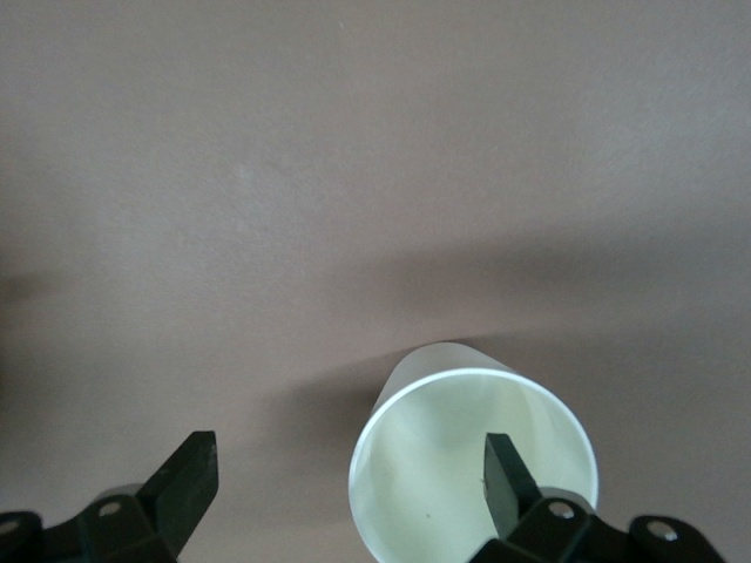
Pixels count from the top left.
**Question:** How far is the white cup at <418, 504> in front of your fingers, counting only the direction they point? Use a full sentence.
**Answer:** Looking down the gripper's axis, the fingertips are behind the white cup at <418, 504> by 0.019 m.

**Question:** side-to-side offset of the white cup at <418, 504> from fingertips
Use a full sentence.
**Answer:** Measured sideways from the fingers, the position of the white cup at <418, 504> is 0.026 m to the right.

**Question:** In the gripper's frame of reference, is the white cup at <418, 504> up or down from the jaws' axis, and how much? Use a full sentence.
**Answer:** On the wrist cam picture, the white cup at <418, 504> is away from where the fingers aim, vertically, by 0.029 m down.

